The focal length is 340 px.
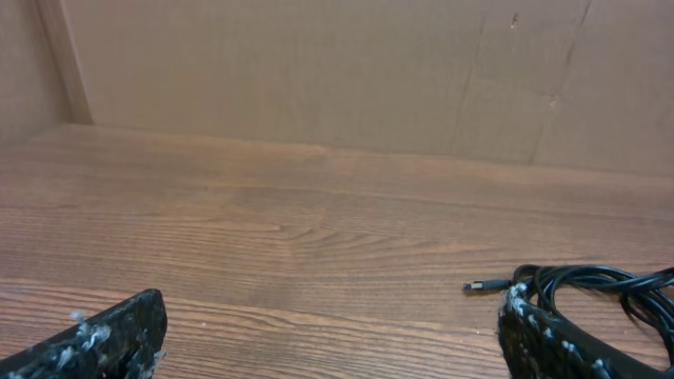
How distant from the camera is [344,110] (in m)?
0.599

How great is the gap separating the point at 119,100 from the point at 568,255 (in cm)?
75.0

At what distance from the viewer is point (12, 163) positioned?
0.502 m

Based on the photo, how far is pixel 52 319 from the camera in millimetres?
280

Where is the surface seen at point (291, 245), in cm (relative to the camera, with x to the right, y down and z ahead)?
(-5.2, 6.2, 37.9)

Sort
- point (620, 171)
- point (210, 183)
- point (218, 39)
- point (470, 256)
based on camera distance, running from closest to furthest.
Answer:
point (470, 256) < point (210, 183) < point (218, 39) < point (620, 171)

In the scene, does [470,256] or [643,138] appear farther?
[643,138]

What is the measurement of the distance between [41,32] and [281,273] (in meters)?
0.634

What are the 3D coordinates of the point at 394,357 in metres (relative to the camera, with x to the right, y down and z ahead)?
(0.044, 0.132, 0.269)

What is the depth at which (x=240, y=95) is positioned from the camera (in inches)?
23.73

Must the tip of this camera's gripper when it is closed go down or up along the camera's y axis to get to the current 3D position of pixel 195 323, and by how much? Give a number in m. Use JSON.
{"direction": "down", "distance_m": 0.078}

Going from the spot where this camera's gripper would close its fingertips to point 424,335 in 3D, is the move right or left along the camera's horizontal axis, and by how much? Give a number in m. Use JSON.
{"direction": "right", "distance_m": 0.074}

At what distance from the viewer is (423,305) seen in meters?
0.315

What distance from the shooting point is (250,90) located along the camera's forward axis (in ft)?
1.956

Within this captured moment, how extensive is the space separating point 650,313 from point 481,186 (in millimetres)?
251

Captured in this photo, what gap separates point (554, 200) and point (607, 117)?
0.201m

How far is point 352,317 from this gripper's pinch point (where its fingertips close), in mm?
220

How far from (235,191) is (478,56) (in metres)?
0.428

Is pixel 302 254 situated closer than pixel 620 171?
Yes

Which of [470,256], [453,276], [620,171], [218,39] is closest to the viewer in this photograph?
[453,276]

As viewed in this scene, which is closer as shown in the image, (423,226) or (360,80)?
(423,226)

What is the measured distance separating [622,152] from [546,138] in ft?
0.455

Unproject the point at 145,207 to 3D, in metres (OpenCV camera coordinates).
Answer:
(-0.241, 0.022, 0.425)

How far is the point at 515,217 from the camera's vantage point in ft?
1.495

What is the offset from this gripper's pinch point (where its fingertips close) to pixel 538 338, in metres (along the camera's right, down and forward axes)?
(0.047, 0.001, -0.017)

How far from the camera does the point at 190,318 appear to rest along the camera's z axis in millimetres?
289

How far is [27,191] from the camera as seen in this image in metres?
0.443
